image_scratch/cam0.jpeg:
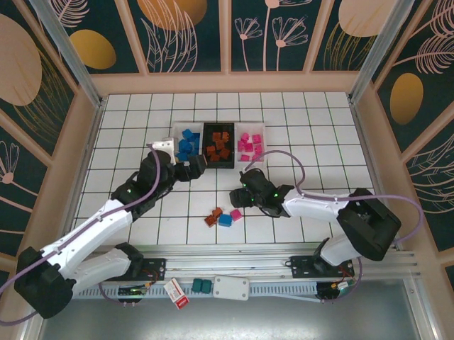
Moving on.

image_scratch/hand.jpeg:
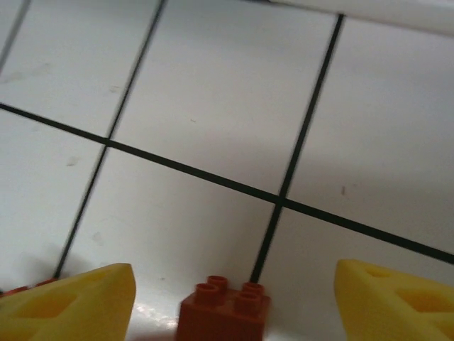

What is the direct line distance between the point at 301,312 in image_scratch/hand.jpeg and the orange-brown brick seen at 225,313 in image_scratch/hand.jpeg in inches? Roughly 1.6 inches.
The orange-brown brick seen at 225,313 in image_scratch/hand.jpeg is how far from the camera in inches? Roughly 3.9 inches.
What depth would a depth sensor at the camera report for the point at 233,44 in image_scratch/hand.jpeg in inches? Roughly 5.8 inches.
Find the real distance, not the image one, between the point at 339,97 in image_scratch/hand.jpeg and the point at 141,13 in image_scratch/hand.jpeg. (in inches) Roughly 4.9 inches.
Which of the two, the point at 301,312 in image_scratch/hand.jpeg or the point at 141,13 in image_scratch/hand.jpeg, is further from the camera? The point at 141,13 in image_scratch/hand.jpeg.
